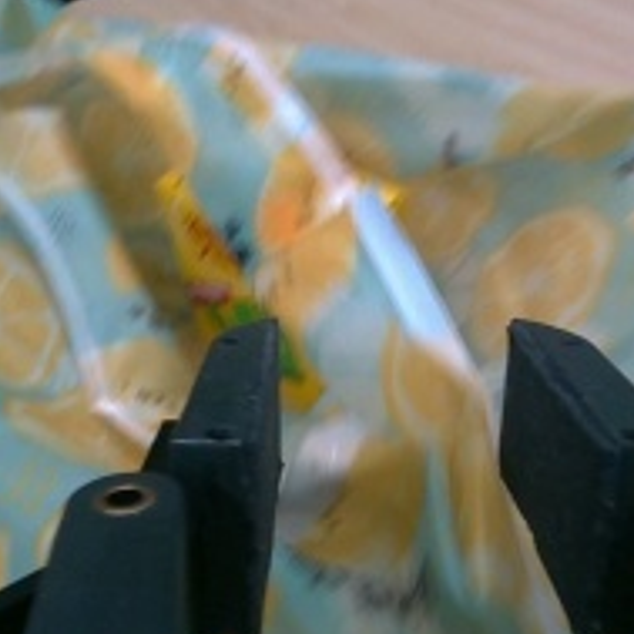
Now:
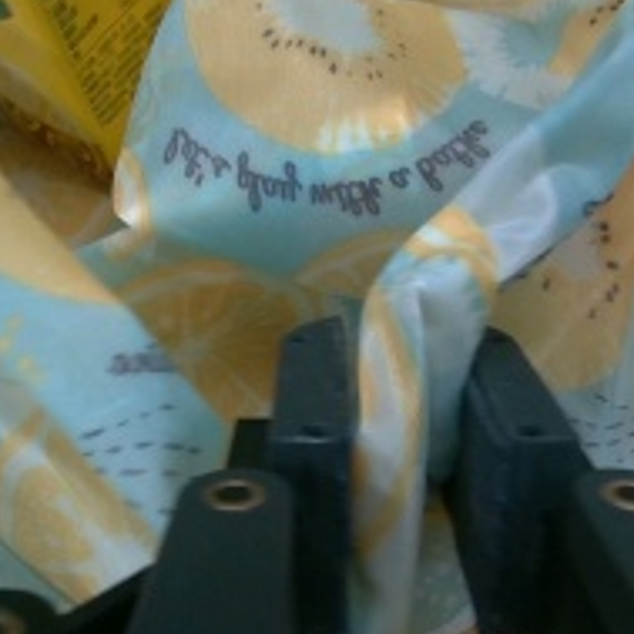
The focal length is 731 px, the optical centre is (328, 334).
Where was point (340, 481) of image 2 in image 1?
on the gripper
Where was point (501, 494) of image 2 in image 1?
on the gripper
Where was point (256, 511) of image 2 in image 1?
on the gripper
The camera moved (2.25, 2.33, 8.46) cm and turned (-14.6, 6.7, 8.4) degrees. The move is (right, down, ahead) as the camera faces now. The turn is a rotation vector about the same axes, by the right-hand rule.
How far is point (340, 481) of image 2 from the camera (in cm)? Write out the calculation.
Same point in image 1: it moves with the camera, so can't triangulate
Depth by eye ≈ 7.7 cm
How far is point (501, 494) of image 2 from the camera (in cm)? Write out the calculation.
Same point in image 1: it moves with the camera, so can't triangulate
Depth by eye ≈ 7.6 cm
